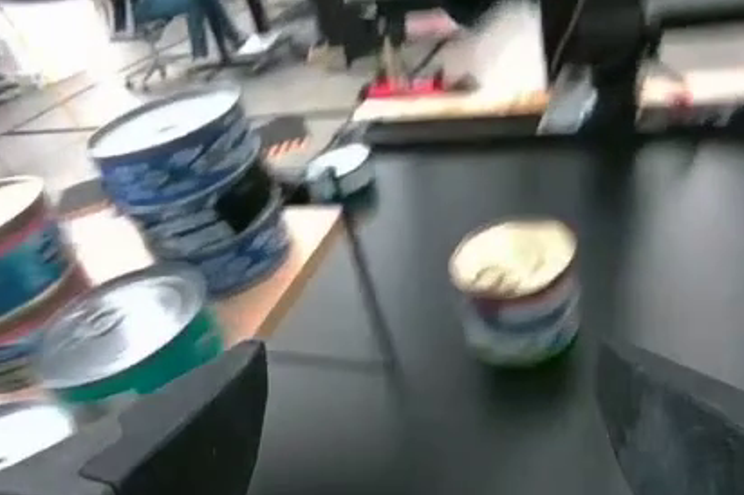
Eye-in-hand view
- to point at the blue-labelled round tin at (181,141) how must the gripper move in left right and up down
In millimeters, please. No need to be exact.
- 108 mm to the left, then 13 mm up.
- which way to nudge the arm for the green-labelled tin at (132,336), left or right
- Left.
- Do we move right or left to line up with the can at (513,259)?
- Right.
